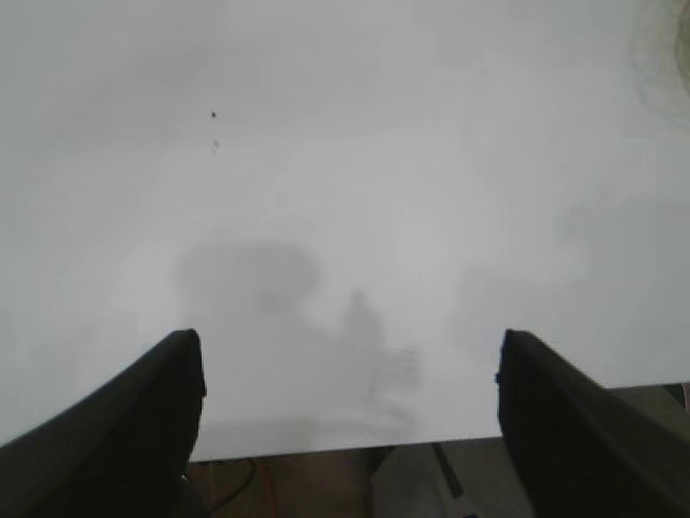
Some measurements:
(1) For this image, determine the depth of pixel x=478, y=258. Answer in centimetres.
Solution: I'd say 36.5cm.
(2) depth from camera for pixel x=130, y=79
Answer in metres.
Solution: Pixel x=130, y=79 sits about 0.372m away.
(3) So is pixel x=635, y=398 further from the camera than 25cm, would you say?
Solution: yes
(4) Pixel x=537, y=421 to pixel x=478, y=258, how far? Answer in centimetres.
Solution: roughly 26.9cm
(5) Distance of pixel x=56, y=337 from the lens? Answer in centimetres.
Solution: It's roughly 36.2cm from the lens.
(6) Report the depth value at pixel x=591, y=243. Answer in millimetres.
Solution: Its depth is about 365mm.
